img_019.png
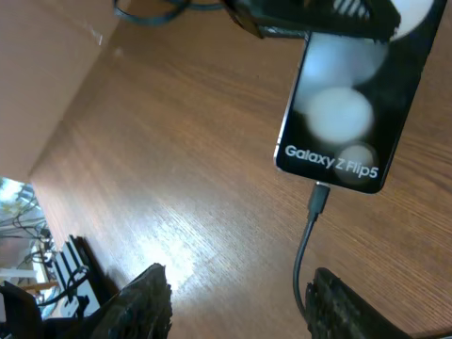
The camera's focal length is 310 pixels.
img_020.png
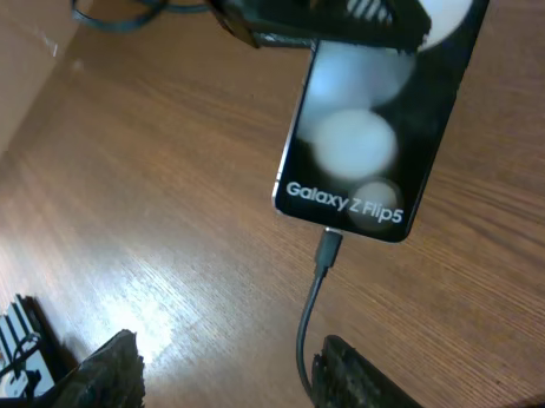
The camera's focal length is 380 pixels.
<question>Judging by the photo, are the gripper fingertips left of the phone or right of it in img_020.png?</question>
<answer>left</answer>
